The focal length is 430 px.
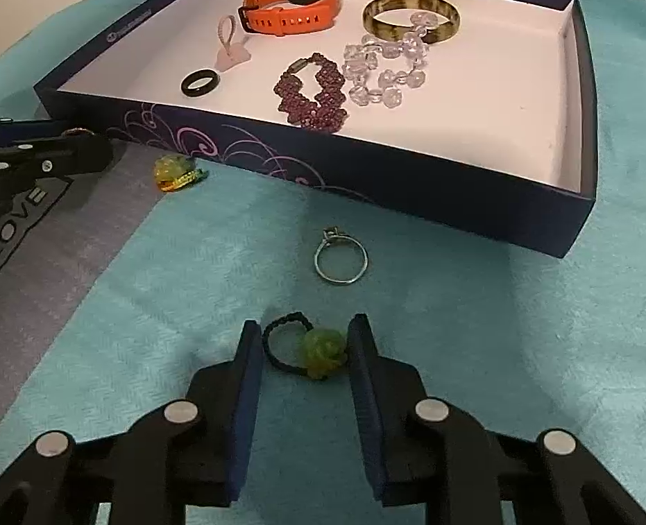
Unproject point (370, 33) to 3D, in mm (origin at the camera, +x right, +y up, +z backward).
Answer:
(30, 137, -230)

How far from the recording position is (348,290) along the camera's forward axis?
0.460 feet

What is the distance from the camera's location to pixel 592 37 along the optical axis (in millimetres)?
215

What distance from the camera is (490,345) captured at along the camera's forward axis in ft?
0.402

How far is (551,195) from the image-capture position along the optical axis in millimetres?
115

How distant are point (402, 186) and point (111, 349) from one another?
0.387 feet

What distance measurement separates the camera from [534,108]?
179 millimetres

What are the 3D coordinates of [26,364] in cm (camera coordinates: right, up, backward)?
(-11.6, -4.3, -13.5)

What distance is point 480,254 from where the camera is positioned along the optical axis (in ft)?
0.462

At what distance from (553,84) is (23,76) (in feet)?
1.385

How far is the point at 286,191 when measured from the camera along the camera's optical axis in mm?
169

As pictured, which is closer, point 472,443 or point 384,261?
point 472,443

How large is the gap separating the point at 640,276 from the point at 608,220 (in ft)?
0.088

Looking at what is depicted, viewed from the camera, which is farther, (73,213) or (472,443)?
(73,213)

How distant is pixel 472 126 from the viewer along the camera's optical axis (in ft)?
0.574

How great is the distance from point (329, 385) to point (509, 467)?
0.208 feet

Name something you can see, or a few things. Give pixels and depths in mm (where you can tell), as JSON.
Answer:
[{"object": "silver ring", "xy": [340, 260]}, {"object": "teal blanket", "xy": [541, 372], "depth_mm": 115}]

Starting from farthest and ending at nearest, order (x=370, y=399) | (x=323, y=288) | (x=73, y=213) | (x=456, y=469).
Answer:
(x=73, y=213), (x=323, y=288), (x=370, y=399), (x=456, y=469)
